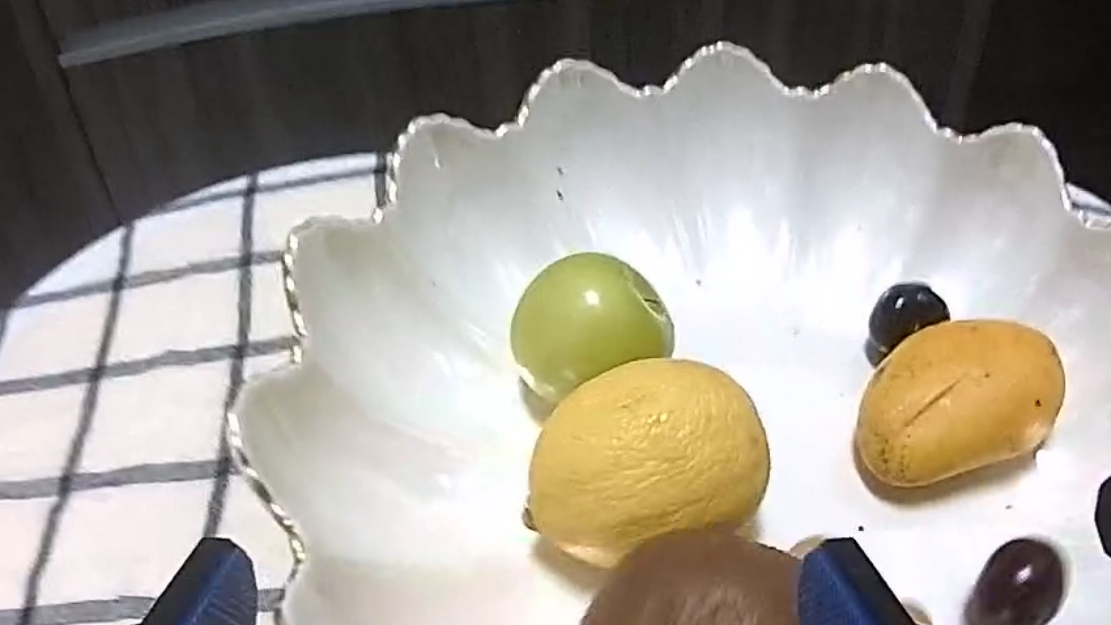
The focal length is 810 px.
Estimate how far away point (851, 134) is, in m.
0.285
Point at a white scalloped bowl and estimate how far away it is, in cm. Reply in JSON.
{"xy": [799, 204], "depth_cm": 29.5}
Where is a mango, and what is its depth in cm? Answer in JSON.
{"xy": [962, 404], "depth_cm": 20.8}
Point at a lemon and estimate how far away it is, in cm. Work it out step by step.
Position in the image: (648, 459)
Edges: (528, 493), (761, 421)
Span in pixels = sqrt((761 - 528)^2 + (493 - 421)^2) = 244 px
Physical span: about 6.0 cm
Depth = focal length * physical span / span in pixels = 810 * 6.0 / 244 = 19.9 cm
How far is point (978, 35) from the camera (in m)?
0.745
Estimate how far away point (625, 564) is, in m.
0.171
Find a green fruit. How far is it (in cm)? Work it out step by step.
Position in the image: (590, 322)
Edges: (513, 356), (654, 288)
Span in pixels = sqrt((654 - 513)^2 + (356 - 288)^2) = 157 px
Physical span: about 4.5 cm
Depth = focal length * physical span / span in pixels = 810 * 4.5 / 157 = 23.2 cm
